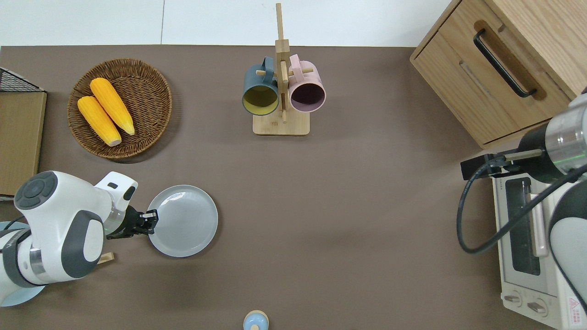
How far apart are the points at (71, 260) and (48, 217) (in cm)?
7.5
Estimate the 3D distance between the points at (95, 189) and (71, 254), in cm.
12.7
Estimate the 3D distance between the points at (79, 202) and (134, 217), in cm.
16.9
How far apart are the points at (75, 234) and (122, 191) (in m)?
0.15
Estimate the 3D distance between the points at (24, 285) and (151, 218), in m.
0.27
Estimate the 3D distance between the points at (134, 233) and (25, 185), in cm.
28.9
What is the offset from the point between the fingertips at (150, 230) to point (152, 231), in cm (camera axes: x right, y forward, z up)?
1.0, -0.9, 0.1
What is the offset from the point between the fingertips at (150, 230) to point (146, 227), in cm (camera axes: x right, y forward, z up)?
1.2, -4.7, 1.9
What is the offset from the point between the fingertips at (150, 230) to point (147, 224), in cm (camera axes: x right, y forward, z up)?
1.4, -4.9, 2.5
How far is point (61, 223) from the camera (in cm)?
49.8
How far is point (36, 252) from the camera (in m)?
0.49
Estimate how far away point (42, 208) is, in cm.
48.4
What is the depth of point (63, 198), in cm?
50.4
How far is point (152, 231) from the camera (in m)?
0.82
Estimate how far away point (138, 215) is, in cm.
71.5
